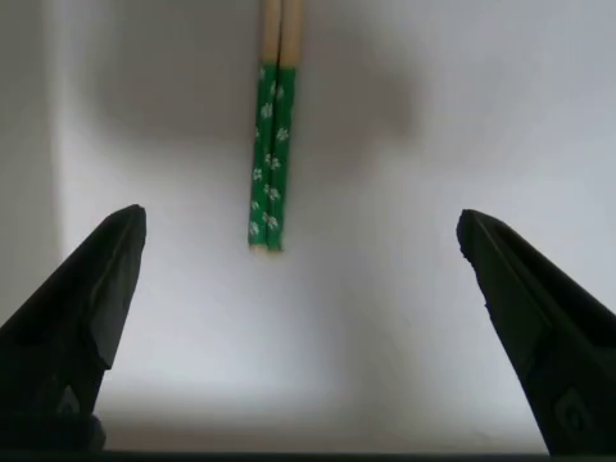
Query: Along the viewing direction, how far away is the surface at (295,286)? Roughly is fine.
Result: 20 centimeters
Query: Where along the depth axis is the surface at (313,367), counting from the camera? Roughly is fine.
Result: 21 centimeters
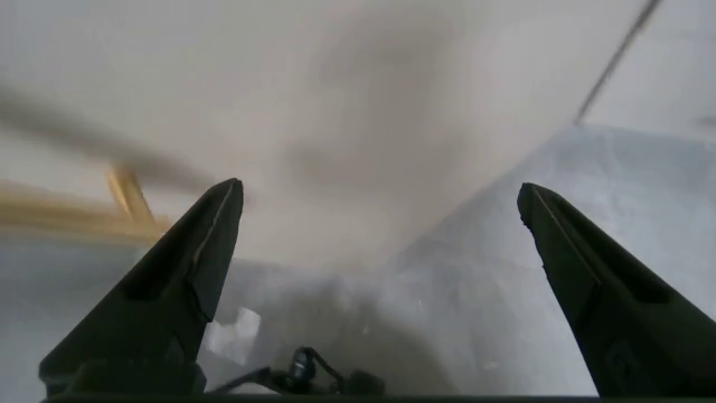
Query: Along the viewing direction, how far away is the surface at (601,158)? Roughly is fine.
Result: 60 centimeters
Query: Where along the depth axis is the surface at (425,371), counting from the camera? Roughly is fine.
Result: 61 centimeters
